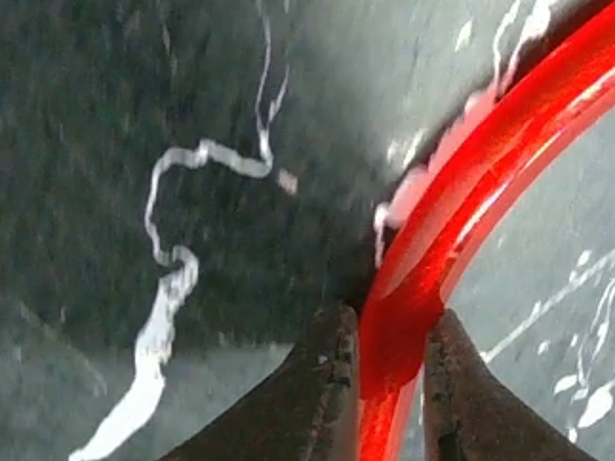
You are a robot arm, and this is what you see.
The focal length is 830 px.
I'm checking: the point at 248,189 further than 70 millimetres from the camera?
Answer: Yes
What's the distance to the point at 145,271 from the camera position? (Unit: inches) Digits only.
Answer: 5.6
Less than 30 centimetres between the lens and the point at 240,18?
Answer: Yes
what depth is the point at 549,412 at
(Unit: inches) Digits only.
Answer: 6.6
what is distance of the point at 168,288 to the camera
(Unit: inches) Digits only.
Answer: 5.7
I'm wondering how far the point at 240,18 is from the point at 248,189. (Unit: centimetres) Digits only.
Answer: 2.8
